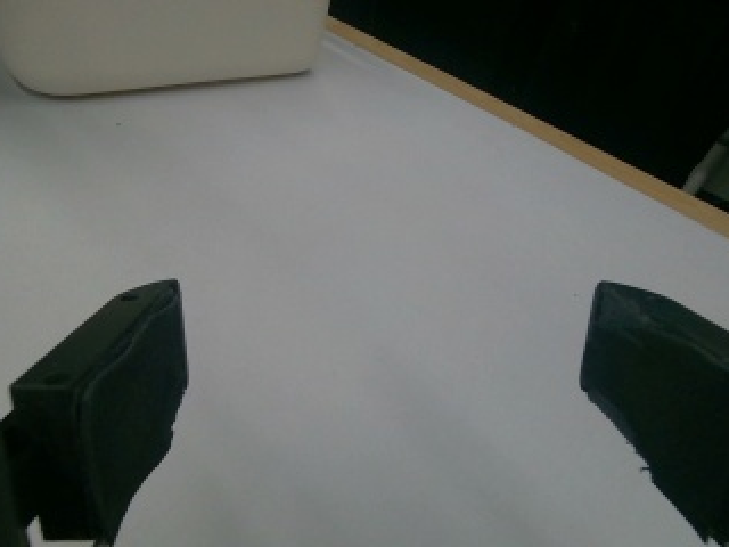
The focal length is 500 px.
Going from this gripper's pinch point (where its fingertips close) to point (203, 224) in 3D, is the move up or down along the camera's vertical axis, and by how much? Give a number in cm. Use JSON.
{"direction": "up", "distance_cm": 3.2}

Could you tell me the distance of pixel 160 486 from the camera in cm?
15.4

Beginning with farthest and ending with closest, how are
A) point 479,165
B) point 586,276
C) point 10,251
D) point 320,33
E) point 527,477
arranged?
point 320,33 > point 479,165 > point 586,276 > point 10,251 > point 527,477

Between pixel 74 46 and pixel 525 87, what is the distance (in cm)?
132.7

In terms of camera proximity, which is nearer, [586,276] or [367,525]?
[367,525]

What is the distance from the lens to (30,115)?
0.300 meters

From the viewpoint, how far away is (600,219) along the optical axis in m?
0.344

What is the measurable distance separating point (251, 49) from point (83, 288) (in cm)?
25.2

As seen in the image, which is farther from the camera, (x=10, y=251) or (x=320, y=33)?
(x=320, y=33)

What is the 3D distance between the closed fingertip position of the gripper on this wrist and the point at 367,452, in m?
0.088

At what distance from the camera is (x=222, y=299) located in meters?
0.218

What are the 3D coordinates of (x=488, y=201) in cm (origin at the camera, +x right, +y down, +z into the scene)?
(8.2, -4.8, 33.3)

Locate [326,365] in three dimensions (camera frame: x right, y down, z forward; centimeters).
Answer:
(-1.6, 3.8, 20.3)

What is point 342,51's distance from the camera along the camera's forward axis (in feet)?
1.655

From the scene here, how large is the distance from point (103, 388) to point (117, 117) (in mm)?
311

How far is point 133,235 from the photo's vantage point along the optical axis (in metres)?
0.237

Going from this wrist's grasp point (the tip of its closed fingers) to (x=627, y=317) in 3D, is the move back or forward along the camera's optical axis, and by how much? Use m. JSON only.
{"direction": "back", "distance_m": 0.026}

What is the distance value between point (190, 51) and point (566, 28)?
124.2cm

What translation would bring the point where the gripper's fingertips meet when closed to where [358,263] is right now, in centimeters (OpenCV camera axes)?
(-0.7, -1.2, 14.4)

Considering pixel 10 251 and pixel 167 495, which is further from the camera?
pixel 10 251

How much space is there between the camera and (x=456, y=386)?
0.688 feet

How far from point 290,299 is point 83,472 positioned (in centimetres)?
16.8

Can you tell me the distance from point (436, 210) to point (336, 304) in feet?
0.363

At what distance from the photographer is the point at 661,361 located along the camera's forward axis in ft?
0.262

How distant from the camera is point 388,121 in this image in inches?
15.63

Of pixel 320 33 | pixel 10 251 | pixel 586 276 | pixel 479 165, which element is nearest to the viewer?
pixel 10 251

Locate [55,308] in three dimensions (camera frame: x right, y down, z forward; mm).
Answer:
(-126, 14, 196)
